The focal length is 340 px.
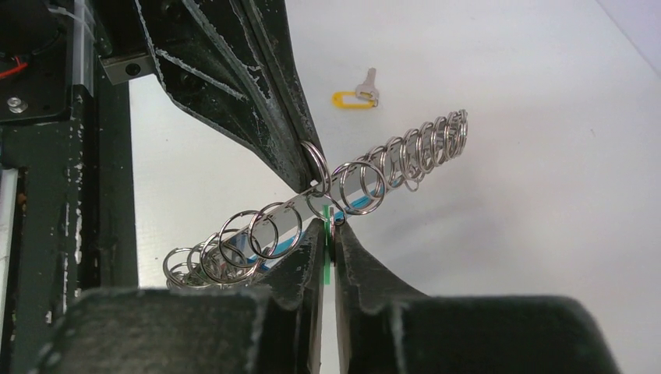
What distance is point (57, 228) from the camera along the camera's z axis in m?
0.274

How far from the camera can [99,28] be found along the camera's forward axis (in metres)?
0.136

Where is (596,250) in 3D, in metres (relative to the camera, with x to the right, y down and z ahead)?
(0.274, 0.066, 0.345)

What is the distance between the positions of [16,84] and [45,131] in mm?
59

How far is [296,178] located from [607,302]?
361 mm

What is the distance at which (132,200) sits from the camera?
300mm

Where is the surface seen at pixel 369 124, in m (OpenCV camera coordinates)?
(0.039, -0.070, 0.370)

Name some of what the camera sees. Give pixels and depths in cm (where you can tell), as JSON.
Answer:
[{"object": "keyring", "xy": [276, 234]}, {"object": "yellow-headed key", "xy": [351, 97], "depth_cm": 38.1}, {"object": "green-headed key", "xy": [326, 266]}]

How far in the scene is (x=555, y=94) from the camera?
1.425 feet

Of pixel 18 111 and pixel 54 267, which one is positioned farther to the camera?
pixel 18 111

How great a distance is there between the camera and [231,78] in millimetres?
123

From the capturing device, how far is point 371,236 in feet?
1.035

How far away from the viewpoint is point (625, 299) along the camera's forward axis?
326 mm

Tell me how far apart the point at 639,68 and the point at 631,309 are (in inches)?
14.47

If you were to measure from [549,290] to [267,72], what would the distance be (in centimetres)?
33.8

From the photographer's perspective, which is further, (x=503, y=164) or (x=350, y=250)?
(x=503, y=164)

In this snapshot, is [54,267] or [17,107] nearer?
[54,267]

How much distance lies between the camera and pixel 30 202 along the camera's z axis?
0.913 ft
